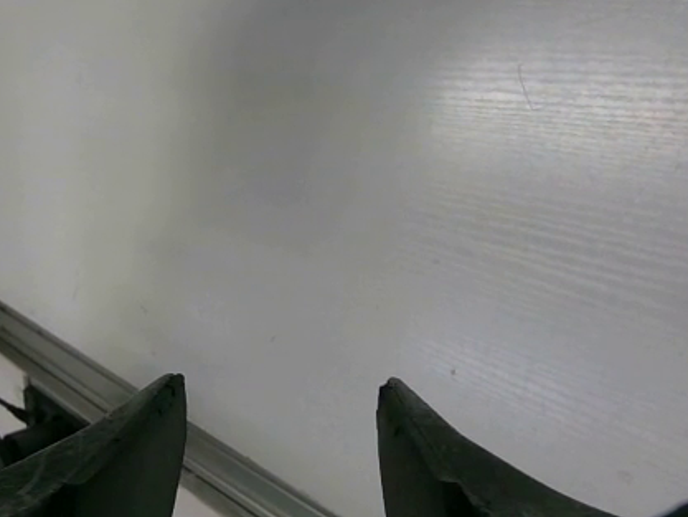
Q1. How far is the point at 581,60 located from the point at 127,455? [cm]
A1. Looks like 27.1 centimeters.

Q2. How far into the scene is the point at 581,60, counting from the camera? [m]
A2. 0.298 meters.

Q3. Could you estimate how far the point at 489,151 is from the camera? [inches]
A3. The point at 489,151 sits about 13.1 inches away.

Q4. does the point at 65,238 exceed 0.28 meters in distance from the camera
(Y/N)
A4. Y.

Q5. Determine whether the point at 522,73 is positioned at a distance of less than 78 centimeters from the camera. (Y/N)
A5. Y.

